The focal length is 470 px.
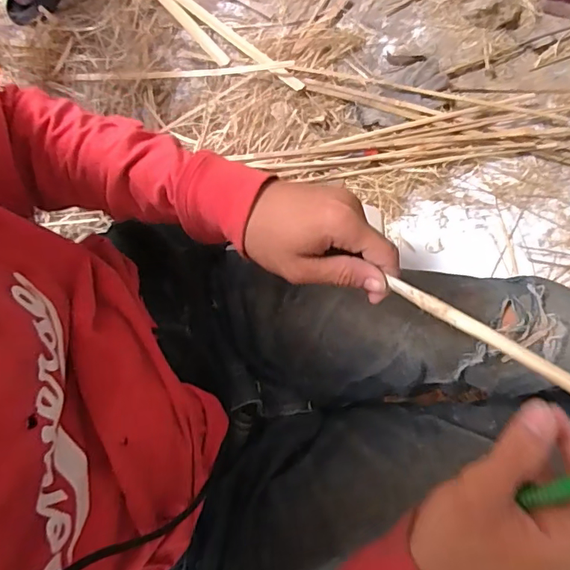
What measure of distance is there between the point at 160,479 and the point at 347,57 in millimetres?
831

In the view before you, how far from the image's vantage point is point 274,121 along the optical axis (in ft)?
3.079

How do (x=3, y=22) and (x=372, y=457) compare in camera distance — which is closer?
(x=372, y=457)

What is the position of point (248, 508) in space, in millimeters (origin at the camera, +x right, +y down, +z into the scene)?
(-28, 211, 492)

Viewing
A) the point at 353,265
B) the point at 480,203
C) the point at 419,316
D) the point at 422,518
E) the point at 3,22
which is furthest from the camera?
the point at 3,22

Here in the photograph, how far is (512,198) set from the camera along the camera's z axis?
0.826 m

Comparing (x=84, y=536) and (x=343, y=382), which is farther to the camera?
(x=343, y=382)

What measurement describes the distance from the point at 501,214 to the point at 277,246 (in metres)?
0.654

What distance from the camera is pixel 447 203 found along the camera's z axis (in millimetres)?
847

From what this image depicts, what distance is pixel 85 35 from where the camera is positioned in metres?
0.999

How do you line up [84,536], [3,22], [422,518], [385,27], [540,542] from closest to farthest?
[540,542] < [422,518] < [84,536] < [385,27] < [3,22]

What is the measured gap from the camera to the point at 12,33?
1.089 m

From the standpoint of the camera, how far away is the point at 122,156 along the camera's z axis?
0.374 metres

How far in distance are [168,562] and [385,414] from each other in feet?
0.841

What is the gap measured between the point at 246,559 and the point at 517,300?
14.42 inches

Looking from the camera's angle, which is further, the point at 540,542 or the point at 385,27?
the point at 385,27

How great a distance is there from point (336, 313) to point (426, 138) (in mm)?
521

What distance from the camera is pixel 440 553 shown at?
0.894ft

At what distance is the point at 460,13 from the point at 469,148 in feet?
1.027

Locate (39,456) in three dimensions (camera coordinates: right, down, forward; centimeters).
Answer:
(-14.8, 10.3, 33.7)

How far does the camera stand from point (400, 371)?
49.7 cm

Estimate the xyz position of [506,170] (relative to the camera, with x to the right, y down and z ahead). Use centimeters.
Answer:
(43.0, -22.1, 82.7)

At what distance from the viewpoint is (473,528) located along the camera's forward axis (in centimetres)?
26.5
